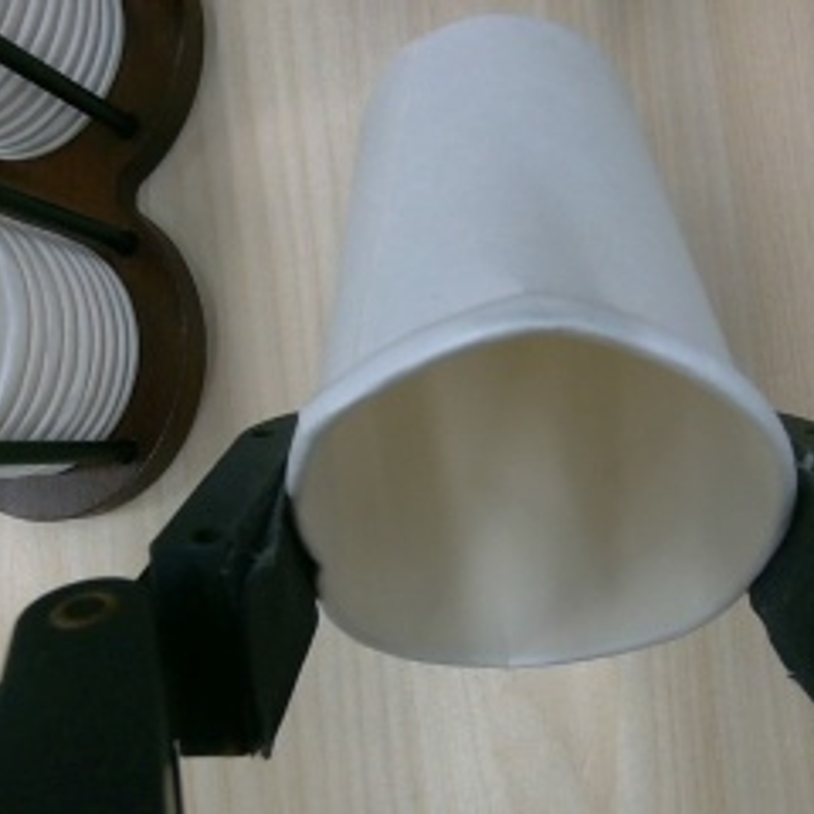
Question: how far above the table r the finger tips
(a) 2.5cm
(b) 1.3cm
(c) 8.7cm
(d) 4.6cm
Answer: c

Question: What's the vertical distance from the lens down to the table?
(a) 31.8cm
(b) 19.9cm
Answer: b

